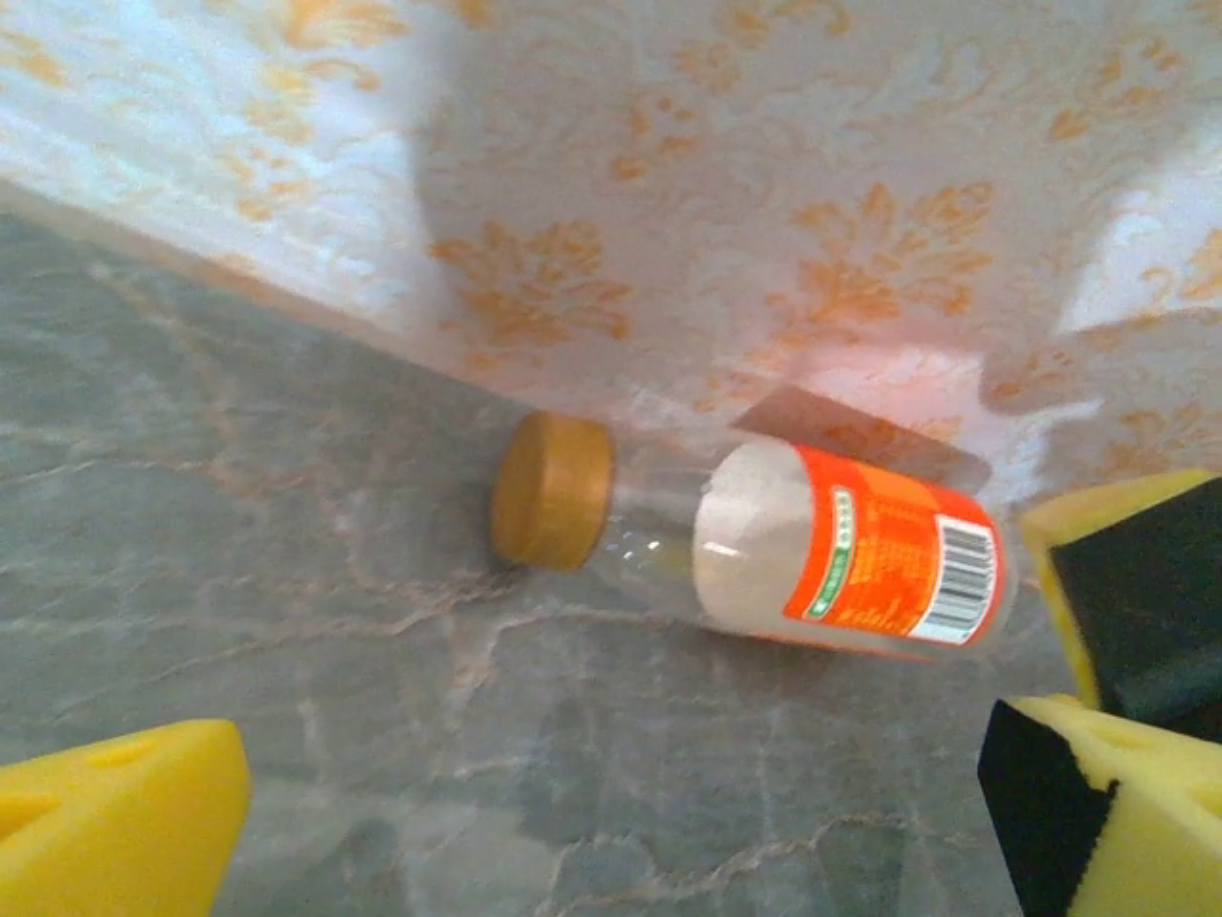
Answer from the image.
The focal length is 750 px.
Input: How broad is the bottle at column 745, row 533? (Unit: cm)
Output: 5.5 centimetres.
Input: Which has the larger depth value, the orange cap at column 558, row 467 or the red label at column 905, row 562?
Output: The red label.
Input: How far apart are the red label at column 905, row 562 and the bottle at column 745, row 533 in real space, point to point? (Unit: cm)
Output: 5.0 centimetres.
